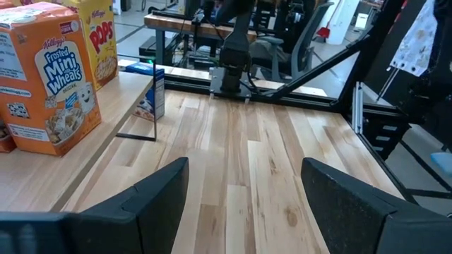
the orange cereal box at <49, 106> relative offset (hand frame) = 0.17 metres to the left, 0.01 metres up, 0.10 metres forward
